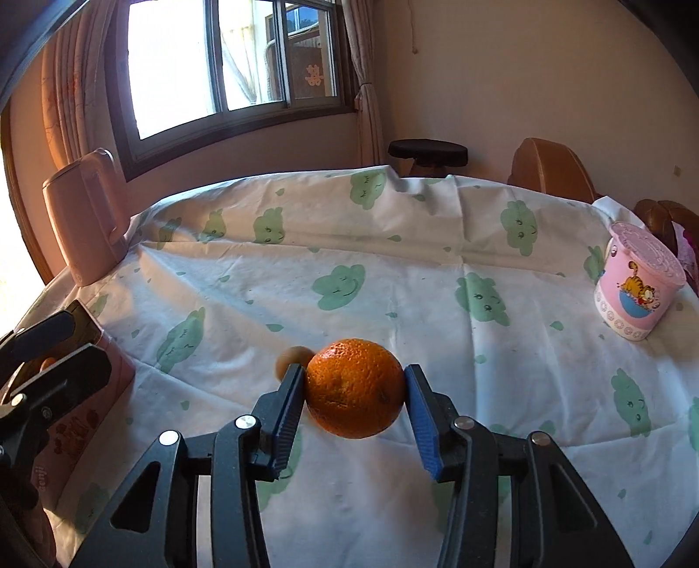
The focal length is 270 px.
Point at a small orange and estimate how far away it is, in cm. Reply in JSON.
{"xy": [355, 381], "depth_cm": 10.2}
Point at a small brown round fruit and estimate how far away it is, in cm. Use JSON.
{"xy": [299, 354], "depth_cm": 15.9}
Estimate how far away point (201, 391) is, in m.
0.161
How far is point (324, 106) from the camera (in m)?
1.596
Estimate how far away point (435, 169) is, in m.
1.730
